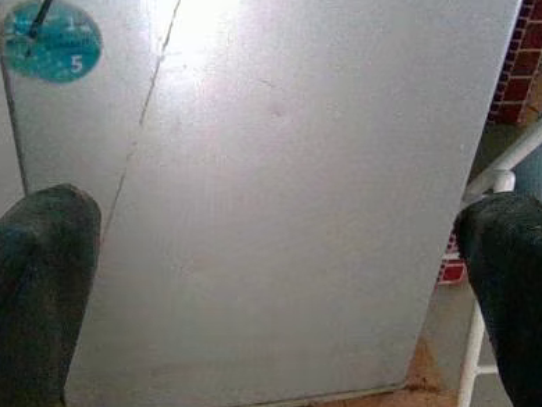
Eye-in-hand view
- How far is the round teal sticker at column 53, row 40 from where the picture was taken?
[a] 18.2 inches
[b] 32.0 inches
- [a] 18.2 inches
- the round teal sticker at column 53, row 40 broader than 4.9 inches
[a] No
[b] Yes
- [a] No
